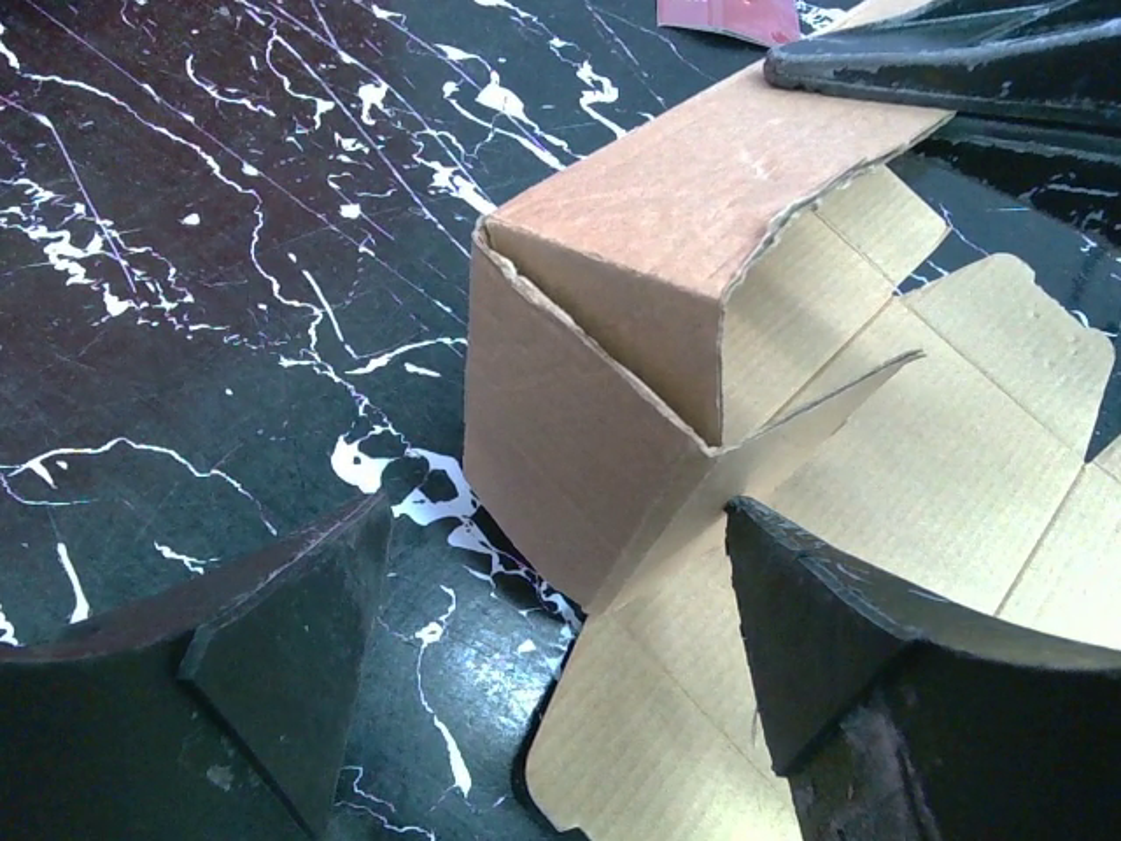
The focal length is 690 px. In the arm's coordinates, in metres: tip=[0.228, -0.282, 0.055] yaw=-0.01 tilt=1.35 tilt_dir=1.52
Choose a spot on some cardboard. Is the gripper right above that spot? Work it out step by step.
Cardboard: pixel (694, 333)
Going straight down, the gripper lands at: (554, 515)
Offset right in the image ≈ 0.007 m
Offset up in the image ≈ 0.003 m
Image right, in the arm's axes = (cos(yaw), sin(yaw)) = (cos(-0.01), sin(-0.01)) = (1.000, -0.010)
Image up, in the arm's axes = (-sin(yaw), cos(yaw)) = (0.010, 1.000)
Move = offset right * image right + offset up * image up = 0.007 * (1.000, -0.010) + 0.003 * (0.010, 1.000) = (0.007, 0.003) m
Goal = tip + move = (0.228, -0.282) + (0.007, 0.003) = (0.235, -0.279) m
Distance to move = sqrt(0.007^2 + 0.003^2) = 0.008 m
Lined up (within 0.02 m)? 0.008 < 0.02, so yes
